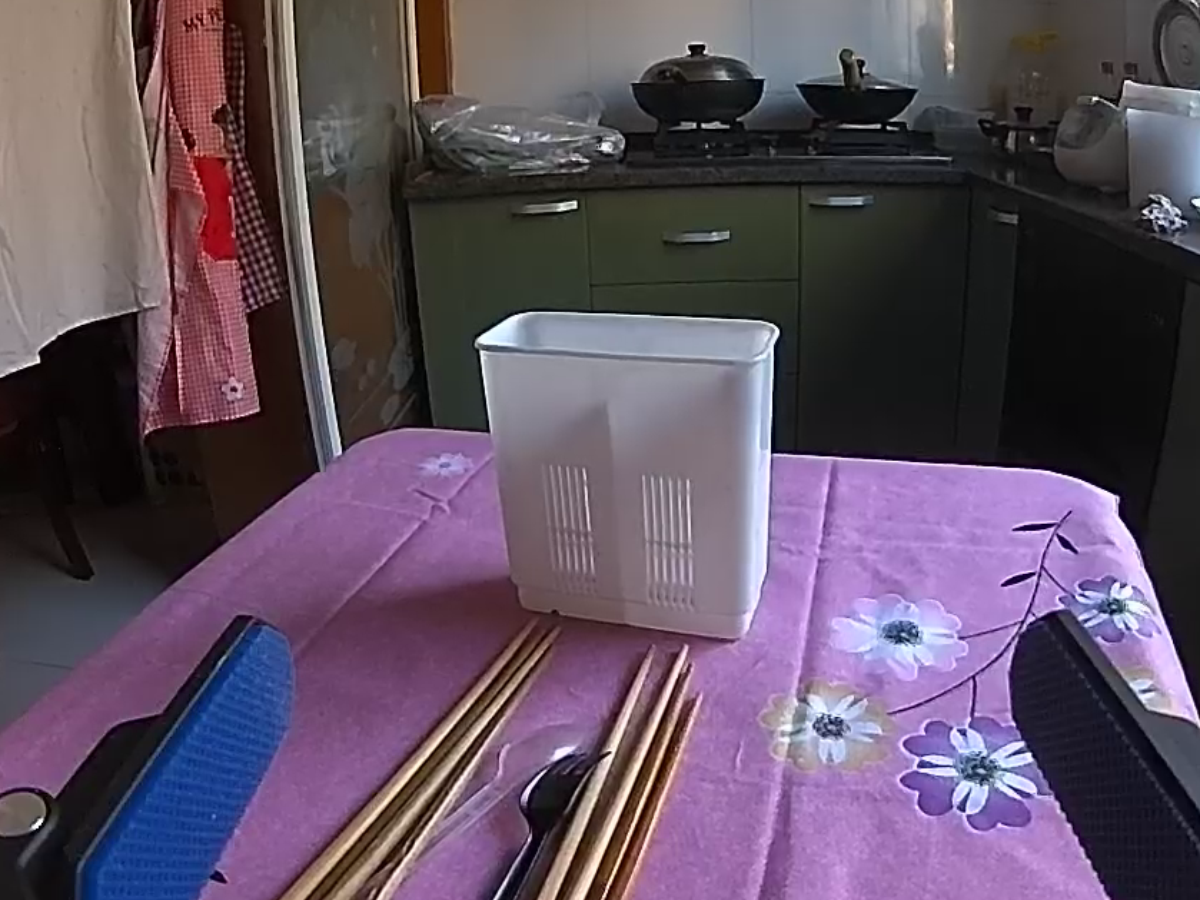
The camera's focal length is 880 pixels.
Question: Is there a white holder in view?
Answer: yes

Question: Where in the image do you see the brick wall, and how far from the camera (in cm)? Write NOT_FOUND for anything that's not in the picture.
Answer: NOT_FOUND

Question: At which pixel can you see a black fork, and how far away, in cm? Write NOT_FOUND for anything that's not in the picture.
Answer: column 507, row 883, 30.1 centimetres

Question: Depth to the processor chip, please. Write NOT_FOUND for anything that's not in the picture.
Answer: NOT_FOUND

